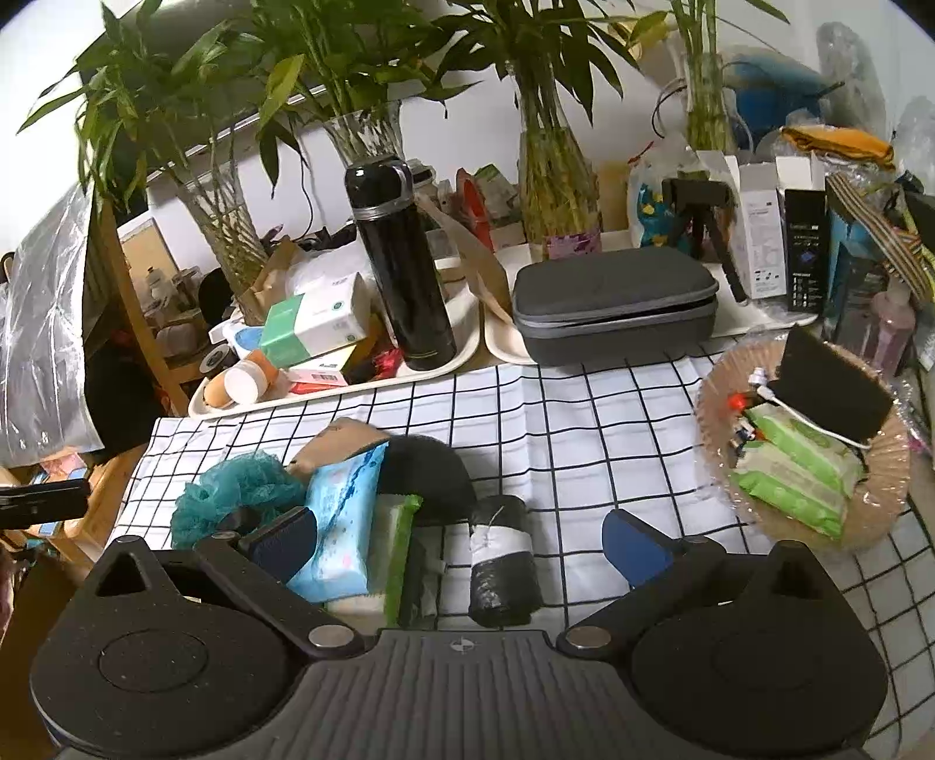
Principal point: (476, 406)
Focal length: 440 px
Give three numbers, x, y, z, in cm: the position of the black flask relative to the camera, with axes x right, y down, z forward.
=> (-7.6, -19.7, 35.4)
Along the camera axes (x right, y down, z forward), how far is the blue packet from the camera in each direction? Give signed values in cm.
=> (-8.6, 6.1, 30.1)
